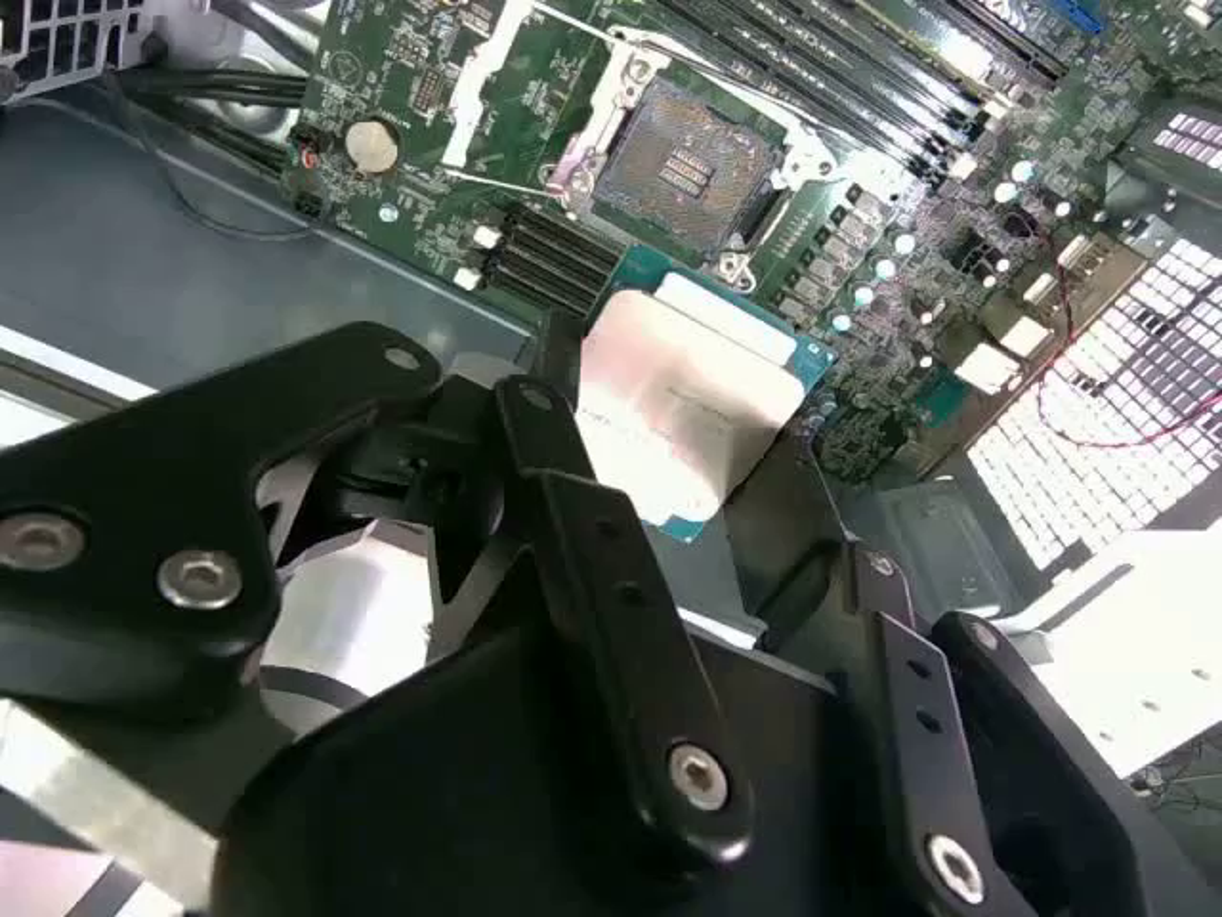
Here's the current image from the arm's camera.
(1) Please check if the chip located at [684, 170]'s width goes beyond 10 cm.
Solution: No
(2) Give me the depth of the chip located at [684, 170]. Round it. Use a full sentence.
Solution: From the lens, the chip located at [684, 170] is about 30 cm away.
